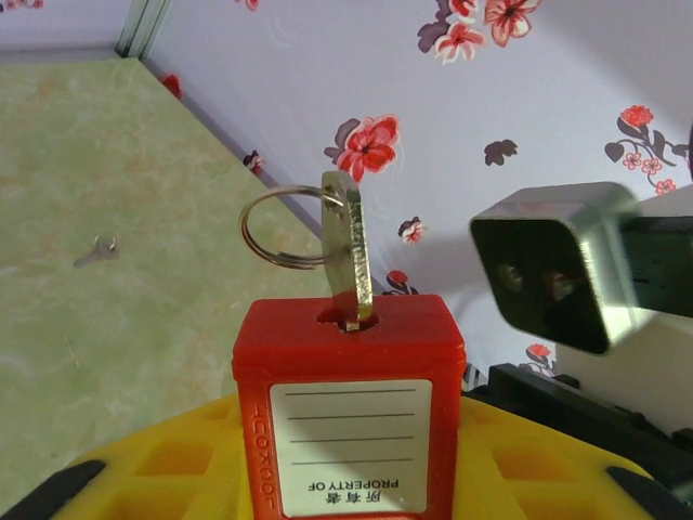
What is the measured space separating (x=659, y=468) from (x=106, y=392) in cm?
36.1

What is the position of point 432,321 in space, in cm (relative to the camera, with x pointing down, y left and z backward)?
(1.1, -1.5, -7.4)

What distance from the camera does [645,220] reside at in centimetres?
10.1

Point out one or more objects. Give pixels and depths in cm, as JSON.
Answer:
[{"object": "small loose key", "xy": [97, 251], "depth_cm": 40.3}, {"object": "red padlock", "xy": [349, 406], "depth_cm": 7.0}, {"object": "silver key", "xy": [349, 255], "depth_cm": 7.5}]

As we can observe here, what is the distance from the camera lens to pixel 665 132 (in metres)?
0.486

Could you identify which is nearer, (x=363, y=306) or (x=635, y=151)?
(x=363, y=306)

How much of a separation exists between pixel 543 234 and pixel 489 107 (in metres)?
0.481

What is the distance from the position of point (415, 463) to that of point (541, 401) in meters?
0.084

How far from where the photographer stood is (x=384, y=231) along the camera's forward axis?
656 millimetres

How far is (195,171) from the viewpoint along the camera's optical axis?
0.556 meters

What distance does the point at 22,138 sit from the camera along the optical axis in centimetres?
42.2

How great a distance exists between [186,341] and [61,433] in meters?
0.126

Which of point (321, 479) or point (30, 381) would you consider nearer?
point (321, 479)

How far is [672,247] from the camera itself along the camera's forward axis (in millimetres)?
97

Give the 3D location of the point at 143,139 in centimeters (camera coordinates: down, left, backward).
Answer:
(-15.1, 25.5, -53.1)

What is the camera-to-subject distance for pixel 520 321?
13.4 centimetres

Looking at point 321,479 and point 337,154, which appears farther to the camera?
point 337,154

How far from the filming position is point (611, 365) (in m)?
0.133
